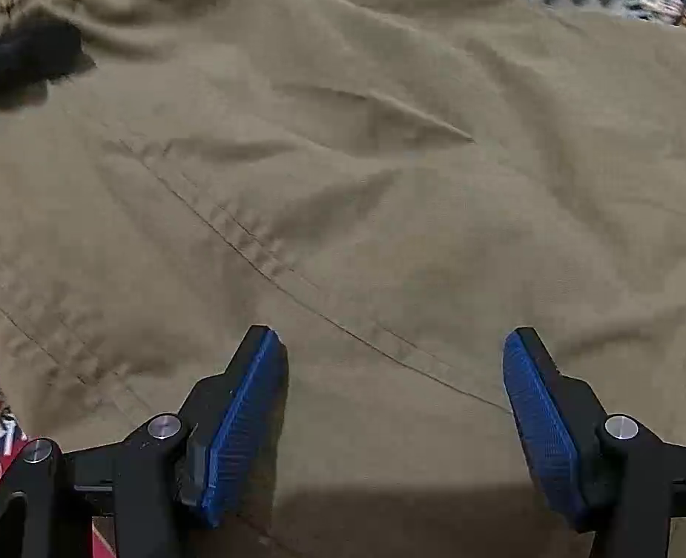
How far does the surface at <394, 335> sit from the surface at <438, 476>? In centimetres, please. 4.4 centimetres.
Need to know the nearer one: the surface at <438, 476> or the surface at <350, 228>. The surface at <438, 476>.
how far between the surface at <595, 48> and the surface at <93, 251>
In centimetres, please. 23.8 centimetres.
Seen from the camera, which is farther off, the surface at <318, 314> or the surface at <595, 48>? The surface at <595, 48>.
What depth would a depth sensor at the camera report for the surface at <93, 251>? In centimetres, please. 14.6 centimetres.
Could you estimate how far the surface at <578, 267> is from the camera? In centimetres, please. 13.6 centimetres.
